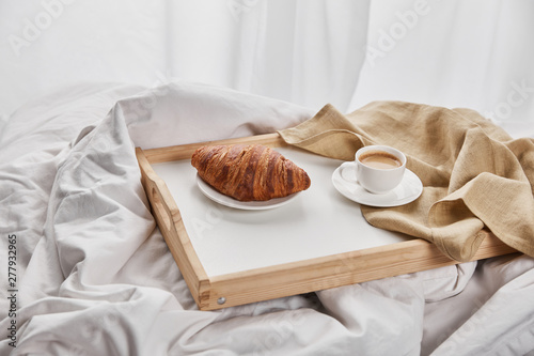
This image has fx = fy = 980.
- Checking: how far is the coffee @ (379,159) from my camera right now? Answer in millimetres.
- 1346 millimetres.
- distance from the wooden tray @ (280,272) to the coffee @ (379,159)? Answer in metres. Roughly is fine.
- 0.26 metres.
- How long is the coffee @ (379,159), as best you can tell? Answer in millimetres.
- 58 millimetres.
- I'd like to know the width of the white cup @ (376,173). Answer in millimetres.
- 63 millimetres.
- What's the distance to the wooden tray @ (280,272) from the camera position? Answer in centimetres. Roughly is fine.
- 117 centimetres.
